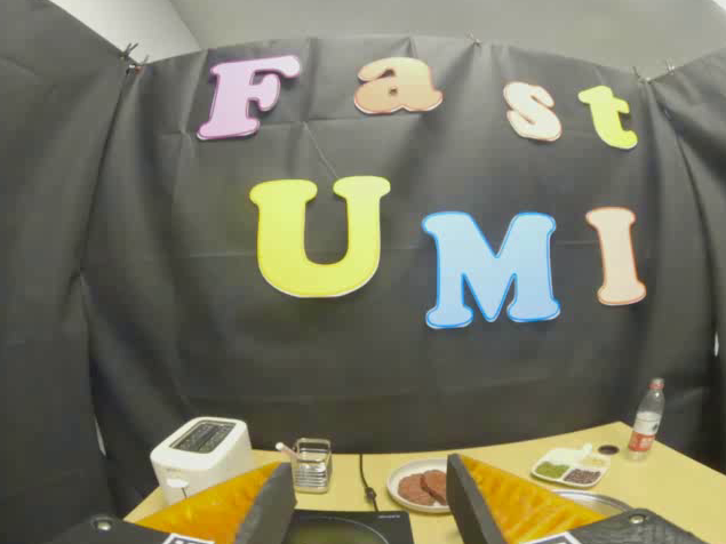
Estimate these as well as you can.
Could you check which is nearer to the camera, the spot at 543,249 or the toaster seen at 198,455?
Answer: the toaster seen at 198,455
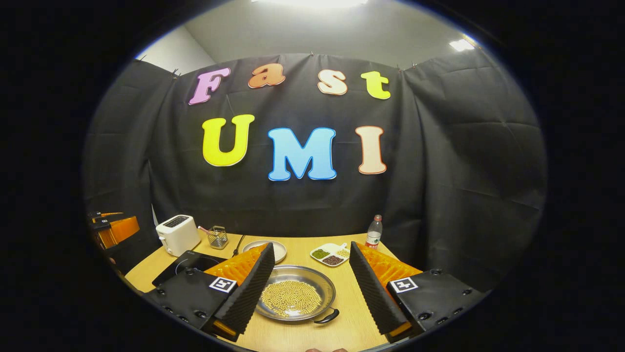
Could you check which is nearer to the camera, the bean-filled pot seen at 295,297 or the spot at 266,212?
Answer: the bean-filled pot seen at 295,297
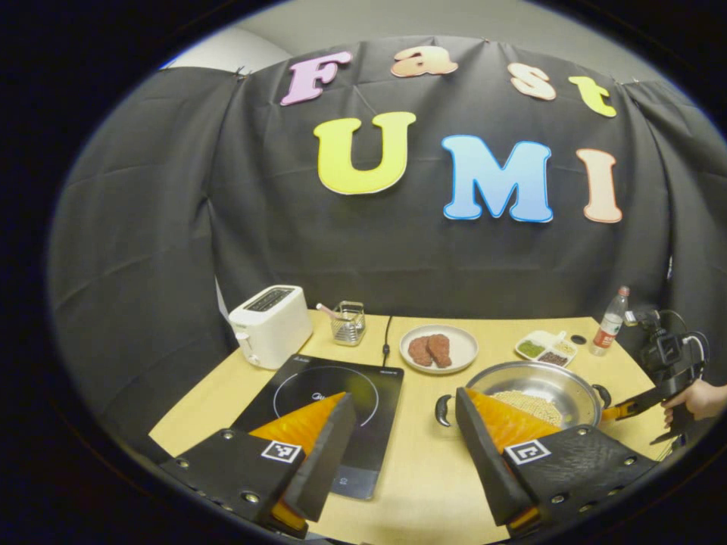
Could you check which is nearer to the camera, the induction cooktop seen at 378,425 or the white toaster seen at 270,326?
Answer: the induction cooktop
